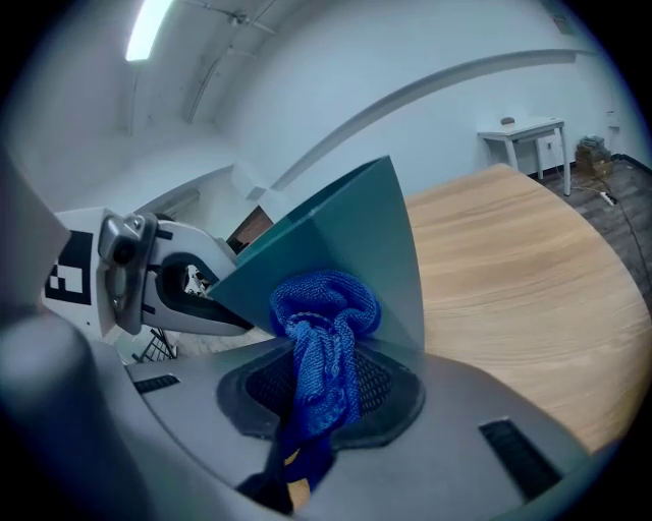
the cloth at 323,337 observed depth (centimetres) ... 8
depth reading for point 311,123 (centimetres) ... 156
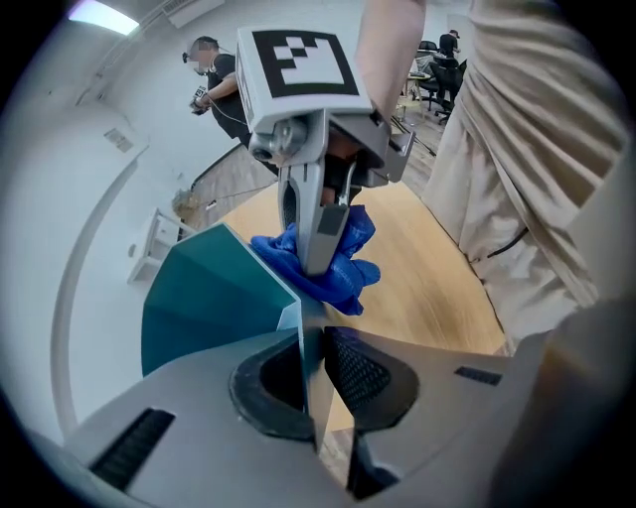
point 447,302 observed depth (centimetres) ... 28
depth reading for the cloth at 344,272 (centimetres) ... 14
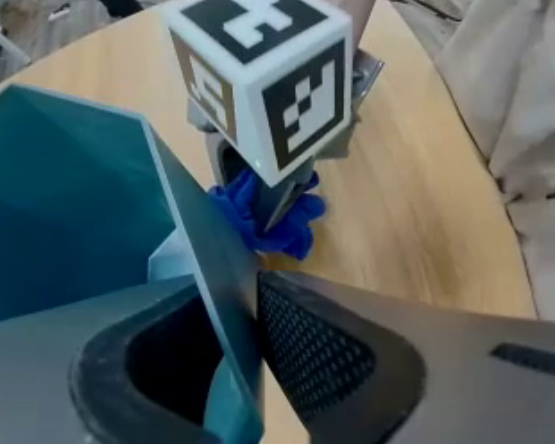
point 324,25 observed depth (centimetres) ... 9
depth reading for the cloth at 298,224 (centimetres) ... 27
